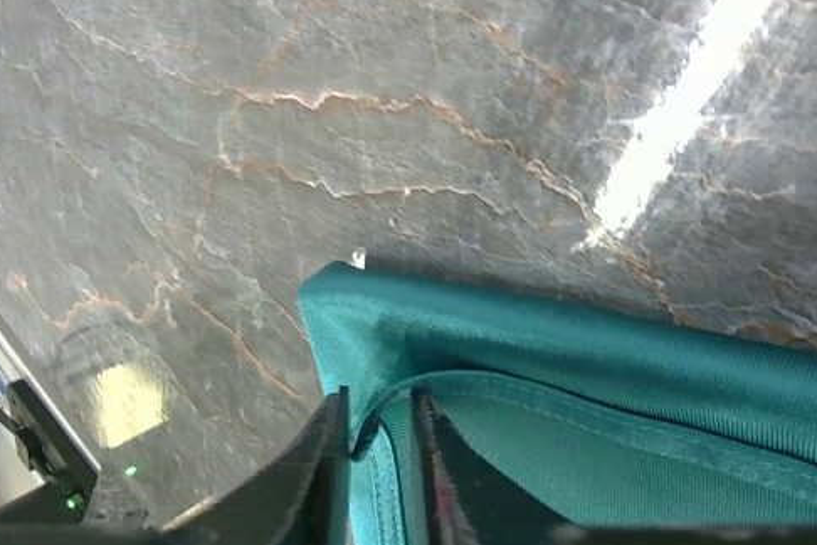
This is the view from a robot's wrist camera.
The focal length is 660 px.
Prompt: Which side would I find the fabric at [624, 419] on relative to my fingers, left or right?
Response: right

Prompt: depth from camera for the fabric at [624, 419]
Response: ~122 mm

